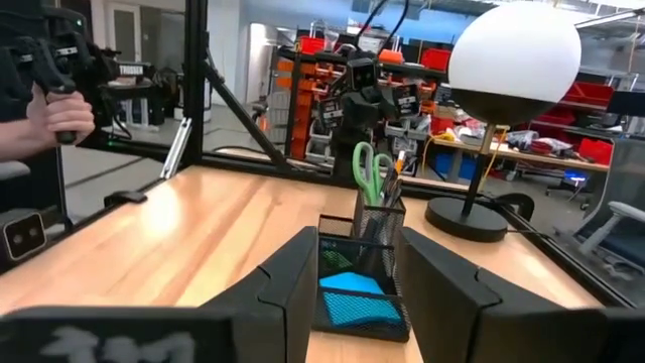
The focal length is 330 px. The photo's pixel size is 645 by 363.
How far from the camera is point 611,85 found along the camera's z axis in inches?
173.23

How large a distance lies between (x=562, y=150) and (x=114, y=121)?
278.0cm

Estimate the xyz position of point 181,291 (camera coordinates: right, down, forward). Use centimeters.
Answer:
(-15.4, 11.8, 35.0)

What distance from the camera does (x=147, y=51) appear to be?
5066 mm

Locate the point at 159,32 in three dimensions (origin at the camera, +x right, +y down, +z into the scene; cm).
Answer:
(-255.3, -232.4, 501.8)

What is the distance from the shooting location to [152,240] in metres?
0.436

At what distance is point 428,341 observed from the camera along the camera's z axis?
80 mm

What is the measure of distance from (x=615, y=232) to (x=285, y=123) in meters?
2.331

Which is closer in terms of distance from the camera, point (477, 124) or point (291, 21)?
point (477, 124)

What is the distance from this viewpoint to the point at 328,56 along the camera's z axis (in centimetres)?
224.9

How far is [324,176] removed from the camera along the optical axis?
2.491 feet

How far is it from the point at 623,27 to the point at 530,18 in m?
5.645

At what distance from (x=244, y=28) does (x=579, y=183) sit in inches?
198.31

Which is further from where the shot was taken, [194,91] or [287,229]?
[194,91]

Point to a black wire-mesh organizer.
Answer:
(382, 232)

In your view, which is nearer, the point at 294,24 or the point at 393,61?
the point at 393,61

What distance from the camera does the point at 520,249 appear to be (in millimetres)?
570

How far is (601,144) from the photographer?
2.318 metres
